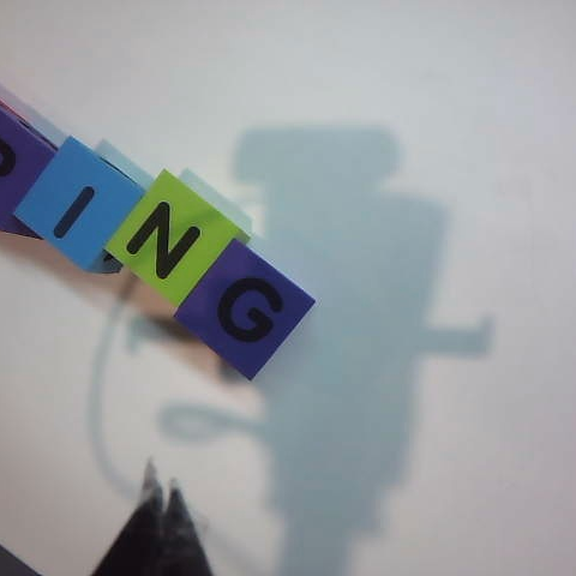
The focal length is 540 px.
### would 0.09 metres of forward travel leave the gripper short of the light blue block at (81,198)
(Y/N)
Y

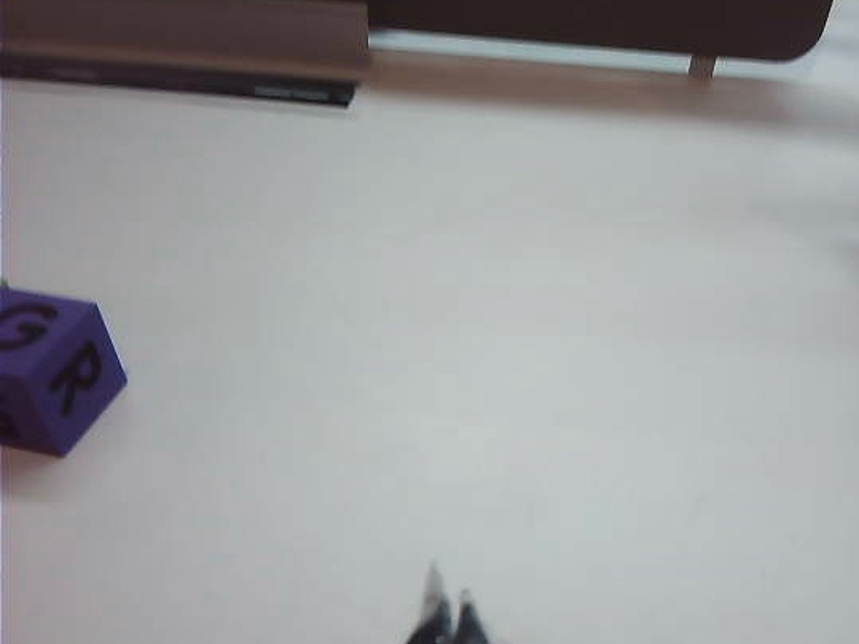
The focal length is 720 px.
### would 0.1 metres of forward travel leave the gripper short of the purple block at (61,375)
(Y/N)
Y

